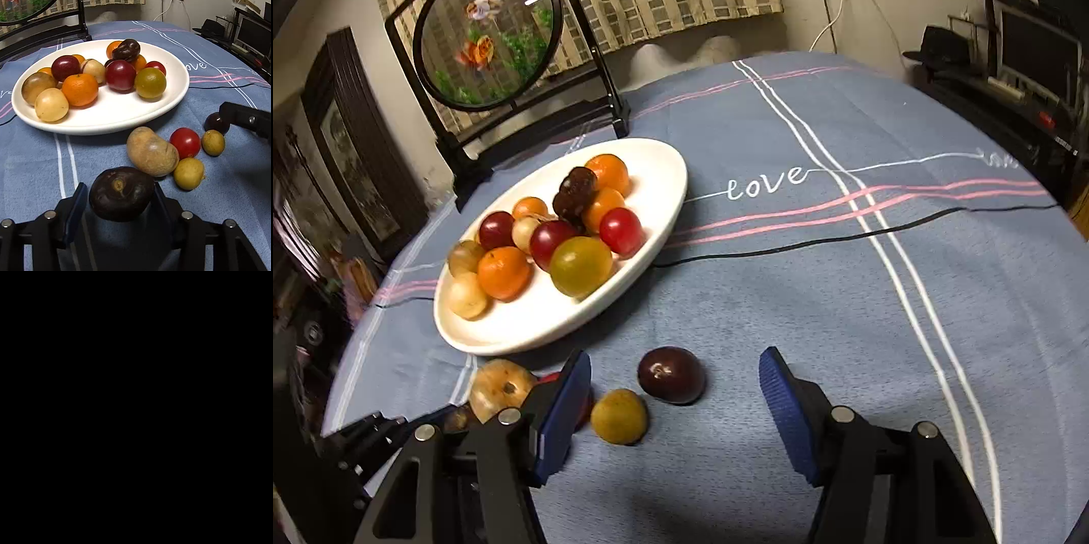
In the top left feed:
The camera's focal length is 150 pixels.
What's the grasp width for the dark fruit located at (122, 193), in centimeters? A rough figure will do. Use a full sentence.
A grasp on the dark fruit located at (122, 193) requires a jaw opening of about 4 centimeters.

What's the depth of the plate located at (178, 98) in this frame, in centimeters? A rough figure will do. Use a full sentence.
The camera sees the plate located at (178, 98) at a depth of 14 centimeters.

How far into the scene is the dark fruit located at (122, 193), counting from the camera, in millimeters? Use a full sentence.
Looking through the camera, the dark fruit located at (122, 193) is about 101 millimeters away.

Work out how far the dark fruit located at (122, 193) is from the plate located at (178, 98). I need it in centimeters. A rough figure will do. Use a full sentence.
The direct distance between the dark fruit located at (122, 193) and the plate located at (178, 98) works out to 11 centimeters.

